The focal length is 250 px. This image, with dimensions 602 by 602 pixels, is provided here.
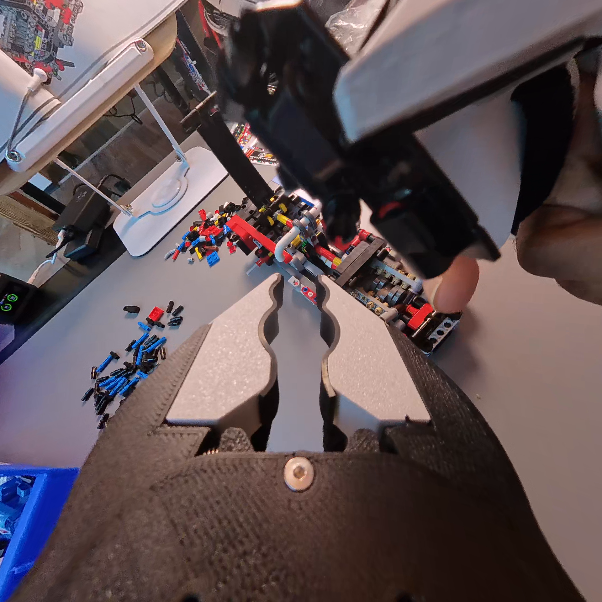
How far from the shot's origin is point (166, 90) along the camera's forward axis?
1518mm

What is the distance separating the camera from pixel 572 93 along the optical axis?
0.225ft

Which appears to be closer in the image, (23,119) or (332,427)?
(332,427)

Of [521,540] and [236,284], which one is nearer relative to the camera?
[521,540]

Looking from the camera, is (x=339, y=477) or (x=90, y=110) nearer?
(x=339, y=477)

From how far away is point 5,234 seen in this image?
9.096 ft

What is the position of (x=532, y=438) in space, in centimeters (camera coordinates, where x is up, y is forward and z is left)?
(-8.7, 15.9, -14.6)

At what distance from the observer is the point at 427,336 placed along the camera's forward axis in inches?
7.33

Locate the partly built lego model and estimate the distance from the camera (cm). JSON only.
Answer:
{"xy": [326, 247], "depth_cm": 25.8}

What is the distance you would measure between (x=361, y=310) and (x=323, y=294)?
2.1cm

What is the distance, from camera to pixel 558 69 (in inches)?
2.59

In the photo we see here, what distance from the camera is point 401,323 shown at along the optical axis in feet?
0.627

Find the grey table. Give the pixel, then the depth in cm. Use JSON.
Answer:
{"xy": [520, 390], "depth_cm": 17.1}

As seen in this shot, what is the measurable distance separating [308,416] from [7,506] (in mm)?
330

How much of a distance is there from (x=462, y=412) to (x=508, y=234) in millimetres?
58

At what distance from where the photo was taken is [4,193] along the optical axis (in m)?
0.296

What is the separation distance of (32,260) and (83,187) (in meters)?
2.618

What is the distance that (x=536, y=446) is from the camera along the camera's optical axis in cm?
15.7

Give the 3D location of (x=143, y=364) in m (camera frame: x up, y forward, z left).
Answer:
(-0.074, 0.295, 0.184)
